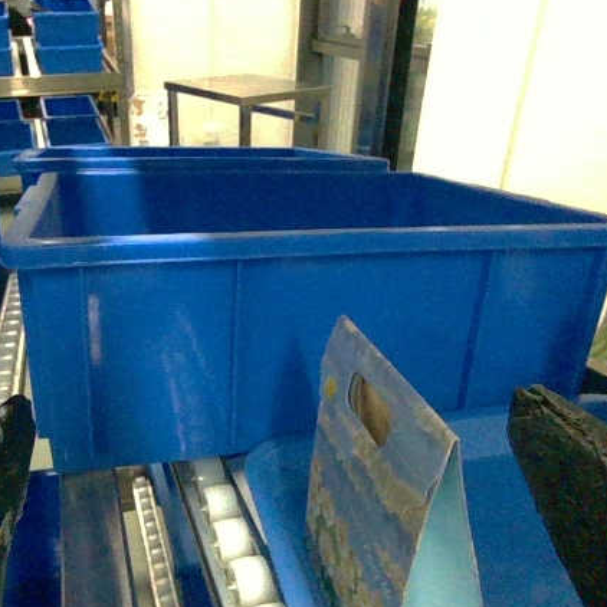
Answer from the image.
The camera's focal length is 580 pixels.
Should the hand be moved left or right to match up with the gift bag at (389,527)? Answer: right
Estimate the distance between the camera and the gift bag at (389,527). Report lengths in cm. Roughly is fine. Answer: about 25 cm
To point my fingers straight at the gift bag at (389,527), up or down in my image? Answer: down
